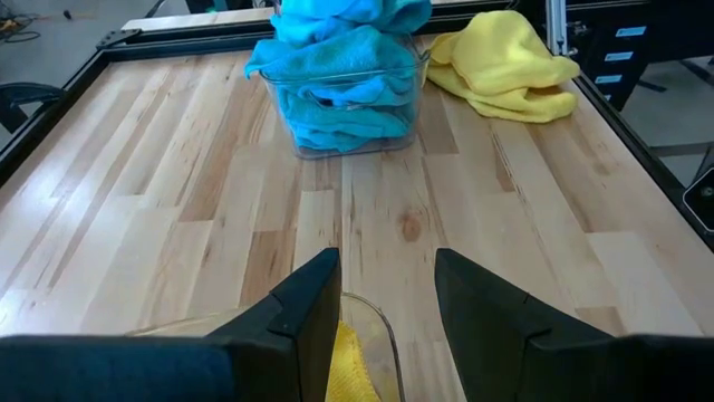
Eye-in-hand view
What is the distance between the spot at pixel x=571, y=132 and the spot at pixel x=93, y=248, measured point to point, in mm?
Roughly 532mm.
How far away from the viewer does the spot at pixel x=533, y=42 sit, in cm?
Roughly 47.3cm.
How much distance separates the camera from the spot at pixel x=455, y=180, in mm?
Roughly 383mm.
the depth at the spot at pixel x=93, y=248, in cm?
Roughly 35.6cm.
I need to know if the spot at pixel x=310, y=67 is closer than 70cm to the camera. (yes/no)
Yes.
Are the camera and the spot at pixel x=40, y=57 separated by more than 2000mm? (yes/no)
Yes.
